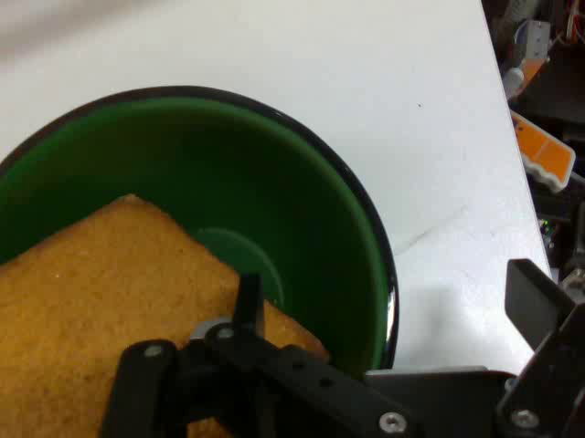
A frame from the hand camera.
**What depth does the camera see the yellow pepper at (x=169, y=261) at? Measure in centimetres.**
No yellow pepper in this image.

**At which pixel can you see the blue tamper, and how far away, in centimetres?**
No blue tamper in this image.

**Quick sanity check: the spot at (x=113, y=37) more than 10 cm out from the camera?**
Yes.

